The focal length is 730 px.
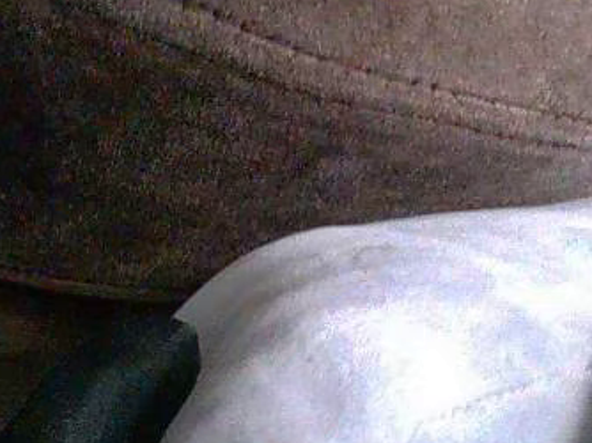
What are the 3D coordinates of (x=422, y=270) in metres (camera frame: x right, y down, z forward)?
(0.017, 0.007, 0.097)

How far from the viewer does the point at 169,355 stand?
0.267 feet

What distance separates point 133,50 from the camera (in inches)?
5.04

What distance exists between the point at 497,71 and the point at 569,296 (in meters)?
0.07

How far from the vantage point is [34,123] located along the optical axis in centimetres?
15.1

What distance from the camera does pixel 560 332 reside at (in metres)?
0.09

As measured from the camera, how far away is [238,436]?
2.79 inches

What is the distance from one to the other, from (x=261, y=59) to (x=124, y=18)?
0.077 ft

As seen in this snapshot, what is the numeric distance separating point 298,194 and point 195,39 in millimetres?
57

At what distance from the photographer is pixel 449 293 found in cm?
9.1

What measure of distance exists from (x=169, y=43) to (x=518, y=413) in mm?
83

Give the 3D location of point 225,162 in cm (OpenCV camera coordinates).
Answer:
(-1.5, -1.2, 16.2)

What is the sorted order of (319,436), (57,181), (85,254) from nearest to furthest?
(319,436) < (57,181) < (85,254)

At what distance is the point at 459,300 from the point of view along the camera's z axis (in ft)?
0.30

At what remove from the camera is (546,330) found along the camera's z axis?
9.2 centimetres

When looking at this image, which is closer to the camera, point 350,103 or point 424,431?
point 424,431

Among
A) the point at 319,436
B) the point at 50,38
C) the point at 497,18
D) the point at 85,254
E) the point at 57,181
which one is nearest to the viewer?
the point at 319,436

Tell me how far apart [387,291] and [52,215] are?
0.12 meters

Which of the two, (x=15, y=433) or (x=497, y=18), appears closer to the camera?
(x=15, y=433)

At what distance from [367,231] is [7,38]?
67mm

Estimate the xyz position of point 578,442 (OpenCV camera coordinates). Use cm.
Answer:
(3.5, 2.8, 8.6)

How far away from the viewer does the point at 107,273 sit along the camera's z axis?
0.713ft

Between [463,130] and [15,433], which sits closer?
[15,433]
